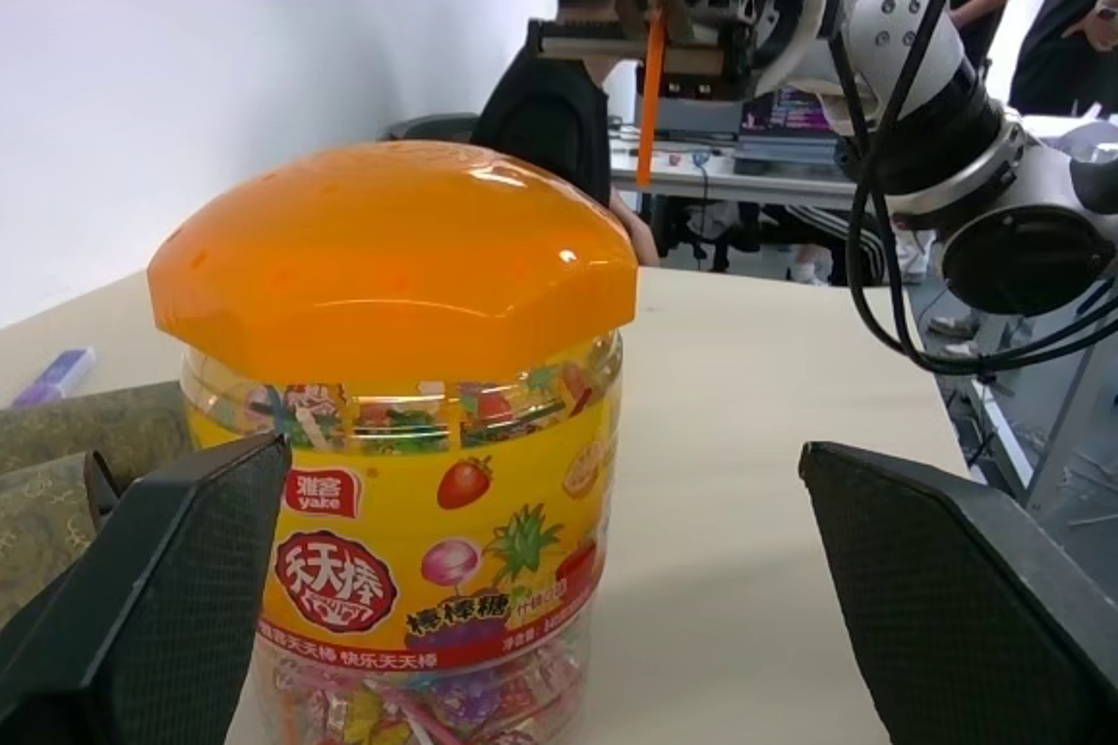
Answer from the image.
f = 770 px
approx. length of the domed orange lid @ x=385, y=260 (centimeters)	12.4
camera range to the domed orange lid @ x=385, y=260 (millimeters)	167
